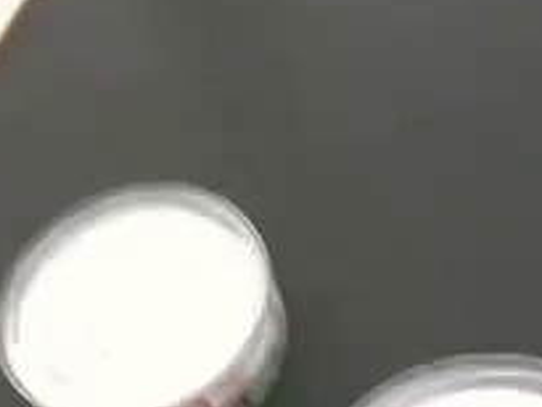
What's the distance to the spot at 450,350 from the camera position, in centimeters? The depth is 26.3 cm.
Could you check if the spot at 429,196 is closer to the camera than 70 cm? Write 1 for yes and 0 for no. 1
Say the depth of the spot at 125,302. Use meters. 0.264 m or so.
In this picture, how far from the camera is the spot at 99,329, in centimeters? I'd estimate 26.0 cm.
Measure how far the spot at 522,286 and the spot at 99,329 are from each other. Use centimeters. They're about 13.4 cm apart.
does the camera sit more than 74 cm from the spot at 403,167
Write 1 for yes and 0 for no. 0
